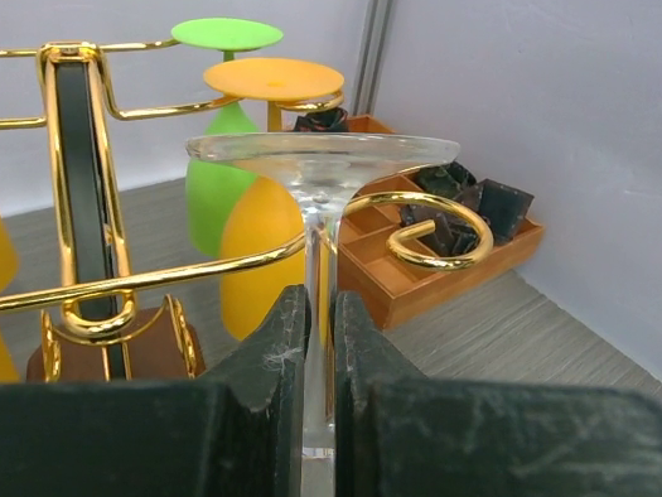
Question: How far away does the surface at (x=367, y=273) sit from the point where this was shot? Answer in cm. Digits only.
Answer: 49.2

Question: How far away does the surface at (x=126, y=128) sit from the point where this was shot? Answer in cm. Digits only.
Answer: 61.3

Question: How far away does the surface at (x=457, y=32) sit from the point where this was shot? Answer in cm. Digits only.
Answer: 65.0

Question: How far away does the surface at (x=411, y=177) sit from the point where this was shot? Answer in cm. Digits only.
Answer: 66.1

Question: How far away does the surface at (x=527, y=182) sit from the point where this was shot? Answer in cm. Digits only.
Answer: 62.8

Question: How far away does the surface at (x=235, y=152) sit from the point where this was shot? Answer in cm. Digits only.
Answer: 11.5

